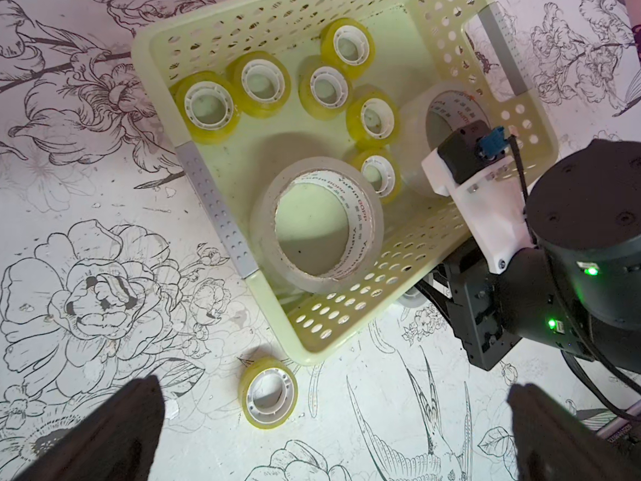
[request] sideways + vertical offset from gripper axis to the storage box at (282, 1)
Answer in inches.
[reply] left 1.4 inches, up 3.3 inches
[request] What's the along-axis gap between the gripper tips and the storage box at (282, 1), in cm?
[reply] 21.8 centimetres
